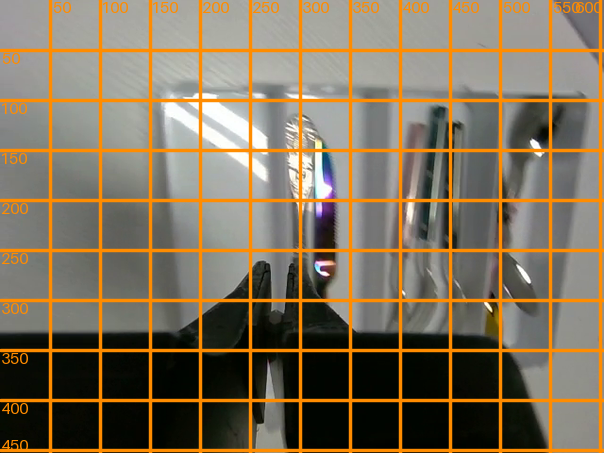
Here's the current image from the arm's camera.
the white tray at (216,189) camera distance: 28 cm.
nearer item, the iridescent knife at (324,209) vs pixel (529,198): The iridescent knife at (324,209).
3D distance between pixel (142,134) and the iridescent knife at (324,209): 15 cm.
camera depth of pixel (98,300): 27 cm.
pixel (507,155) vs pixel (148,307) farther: Pixel (507,155).
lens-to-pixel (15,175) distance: 24 cm.
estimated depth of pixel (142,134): 25 cm.
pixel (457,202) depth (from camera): 34 cm.
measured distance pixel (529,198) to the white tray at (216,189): 31 cm.
